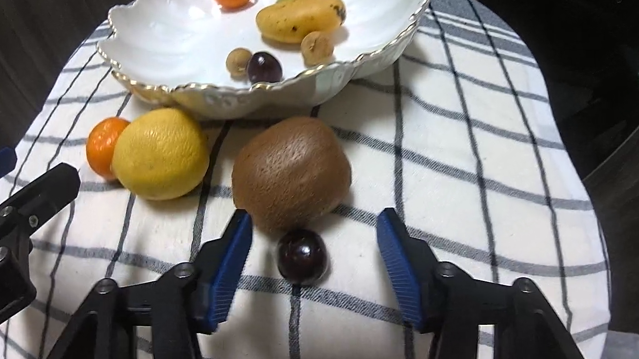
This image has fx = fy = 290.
With only a small cloth at hand, which would be harder to cover completely, the dark round fruit at 300,252 or the kiwi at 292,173?
1: the dark round fruit
2: the kiwi
2
If a grasp were aimed at the exact centre of this view, on which side of the gripper would the white bowl at 171,41 be, left or right?
1: right
2: left
2
Centered and lined up on top of the kiwi, would the dark round fruit at 300,252 extend past both ends of it?
1: no
2: yes
1
If you pan a magnifier upward starting at the photo's bottom edge, which of the kiwi or the dark round fruit at 300,252 does it pass over first?
1: the dark round fruit
2: the kiwi
1
